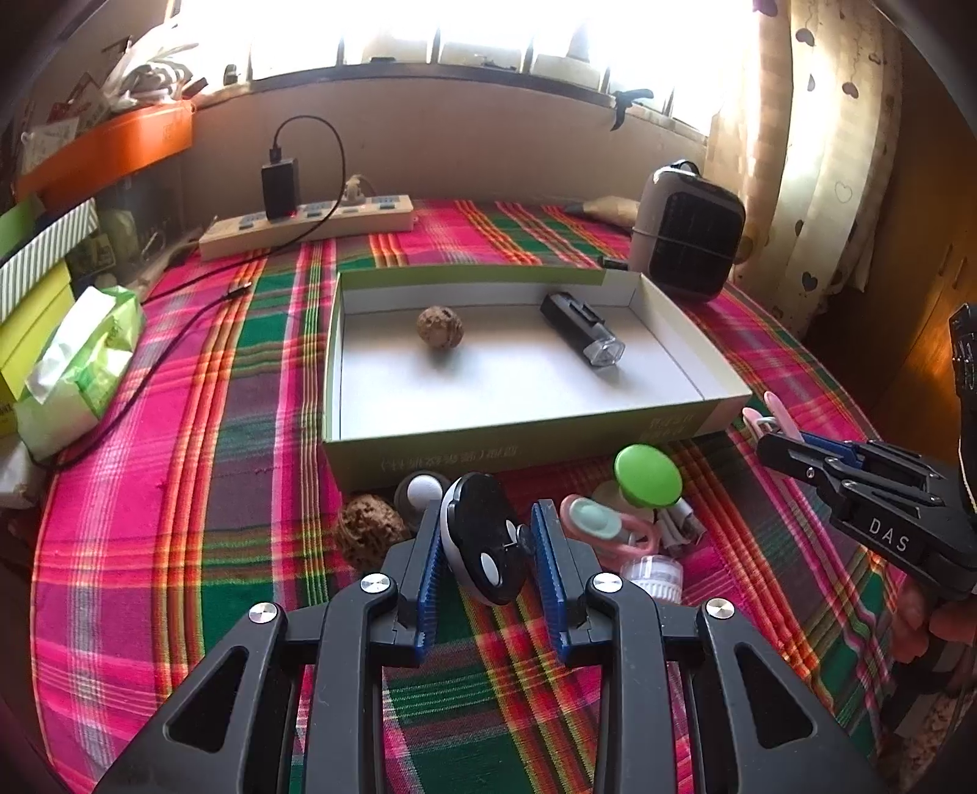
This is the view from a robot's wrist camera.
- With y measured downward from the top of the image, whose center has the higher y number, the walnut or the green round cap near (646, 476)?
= the green round cap
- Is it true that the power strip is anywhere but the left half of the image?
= no
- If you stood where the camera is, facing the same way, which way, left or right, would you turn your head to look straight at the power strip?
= left
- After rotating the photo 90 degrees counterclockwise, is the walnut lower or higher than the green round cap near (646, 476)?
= lower
